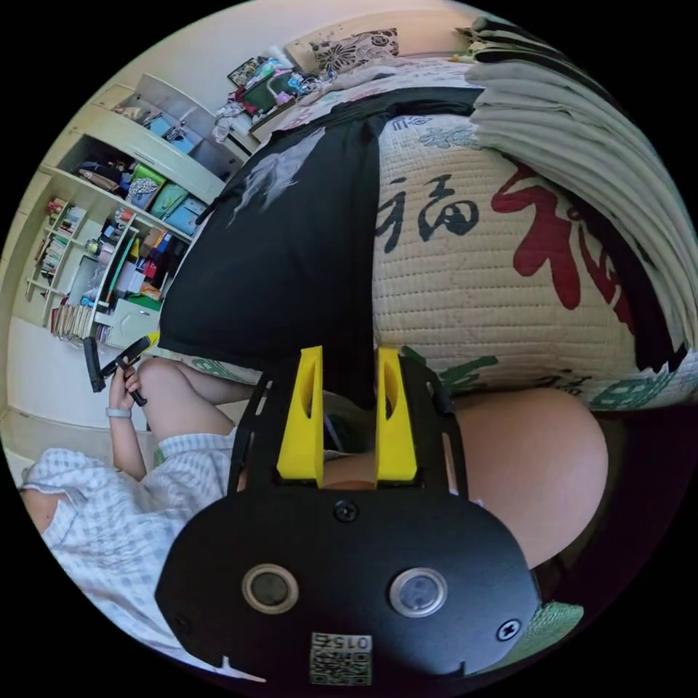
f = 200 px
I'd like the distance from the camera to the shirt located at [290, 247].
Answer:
Somewhere near 20.4 cm.
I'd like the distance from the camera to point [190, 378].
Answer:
Somewhere near 39.5 cm.
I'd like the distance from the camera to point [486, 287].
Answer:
Somewhere near 11.2 cm.
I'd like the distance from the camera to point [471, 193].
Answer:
Somewhere near 11.9 cm.
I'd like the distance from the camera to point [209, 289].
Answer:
Somewhere near 27.6 cm.
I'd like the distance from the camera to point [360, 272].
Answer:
Somewhere near 15.7 cm.
